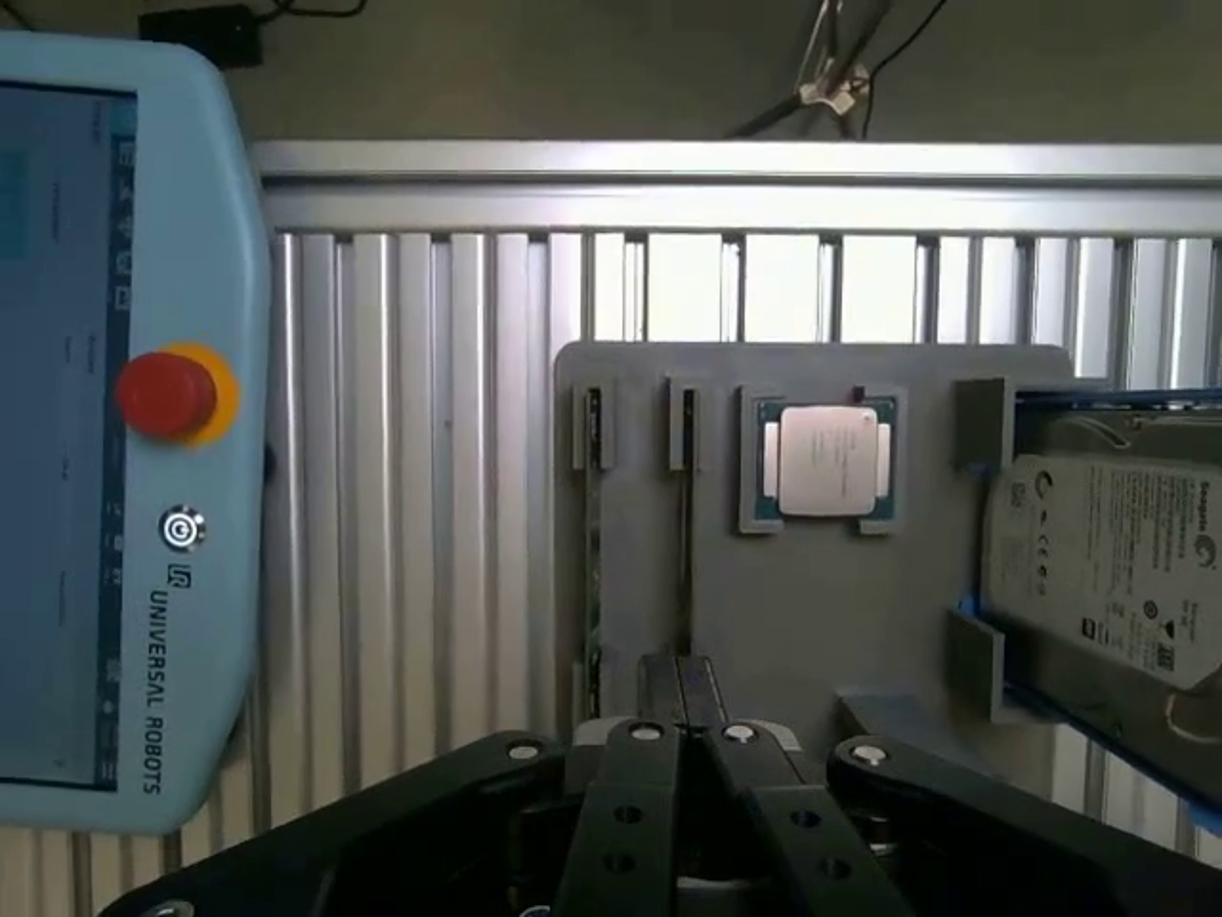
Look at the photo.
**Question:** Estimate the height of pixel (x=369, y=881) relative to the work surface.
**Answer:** 9.1 inches

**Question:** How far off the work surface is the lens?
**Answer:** 12.3 inches

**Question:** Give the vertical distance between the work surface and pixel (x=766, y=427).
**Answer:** 0.8 inches

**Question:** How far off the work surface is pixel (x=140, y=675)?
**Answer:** 1.5 inches

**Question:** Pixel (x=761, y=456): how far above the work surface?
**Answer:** 0.8 inches

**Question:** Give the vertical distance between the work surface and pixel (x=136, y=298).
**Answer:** 1.7 inches

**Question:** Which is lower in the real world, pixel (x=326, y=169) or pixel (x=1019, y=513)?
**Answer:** pixel (x=326, y=169)

